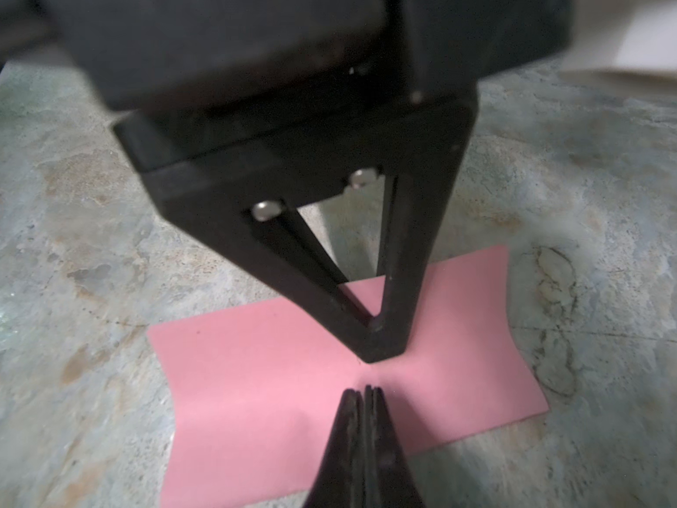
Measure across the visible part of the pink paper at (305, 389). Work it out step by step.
Actual size ~ 12.0 cm
Edges: (175, 420), (513, 342)
Apparent size = sqrt((513 - 175)**2 + (420 - 342)**2) = 347 px
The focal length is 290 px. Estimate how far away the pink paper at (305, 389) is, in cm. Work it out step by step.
Distance from the camera = focal length * actual size / apparent size = 290 * 12.0 / 347 = 10.0 cm
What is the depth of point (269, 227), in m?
0.067
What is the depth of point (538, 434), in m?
0.090
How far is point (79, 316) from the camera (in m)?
0.127
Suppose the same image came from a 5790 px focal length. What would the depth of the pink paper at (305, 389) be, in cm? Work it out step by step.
Distance from the camera = focal length * actual size / apparent size = 5790 * 12.0 / 347 = 200.2 cm
